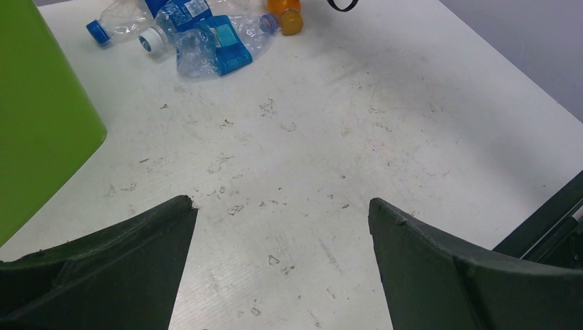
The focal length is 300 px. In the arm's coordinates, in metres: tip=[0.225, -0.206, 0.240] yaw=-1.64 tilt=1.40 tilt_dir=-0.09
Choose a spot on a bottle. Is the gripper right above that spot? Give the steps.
Bottle: pixel (227, 40)
Where the gripper would land: (254, 277)
Gap right in the image ≈ -0.072 m
Gap up in the image ≈ 0.359 m
Image right, in the arm's axes = (cos(yaw), sin(yaw)) = (cos(-1.64), sin(-1.64)) = (-0.069, -0.998)
Image up, in the arm's axes = (-sin(yaw), cos(yaw)) = (0.998, -0.069)
Move = gap right × image right + gap up × image up = -0.072 × (-0.069, -0.998) + 0.359 × (0.998, -0.069) = (0.363, 0.047) m
Goal = tip + move = (0.225, -0.206) + (0.363, 0.047) = (0.588, -0.159) m
Length of the move = √(0.363² + 0.047²) = 0.366 m
Lined up (within 0.02 m)? 0.366 ≥ 0.02, so no
